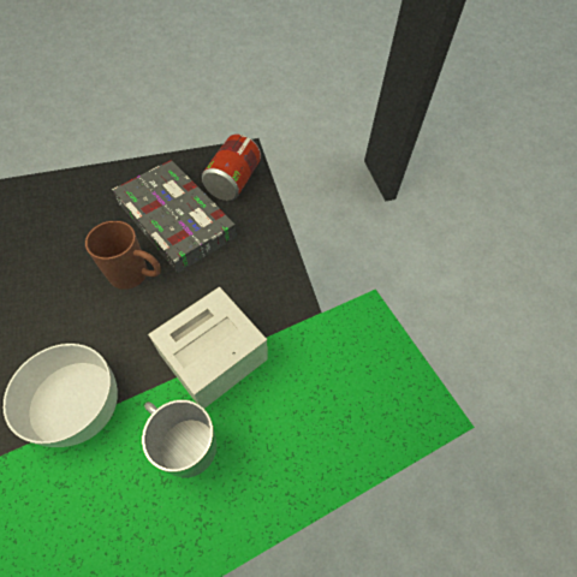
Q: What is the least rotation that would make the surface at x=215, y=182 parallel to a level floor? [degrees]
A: 90°.
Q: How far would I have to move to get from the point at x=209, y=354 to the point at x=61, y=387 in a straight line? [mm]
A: 228 millimeters.
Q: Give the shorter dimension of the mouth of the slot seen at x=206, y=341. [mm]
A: 26 millimeters.
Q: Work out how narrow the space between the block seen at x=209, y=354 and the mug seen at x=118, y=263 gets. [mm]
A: 99 millimeters.
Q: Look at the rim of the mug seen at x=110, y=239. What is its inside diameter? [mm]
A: 68 millimeters.
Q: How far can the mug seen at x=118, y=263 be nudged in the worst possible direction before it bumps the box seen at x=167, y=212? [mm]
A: 25 millimeters.
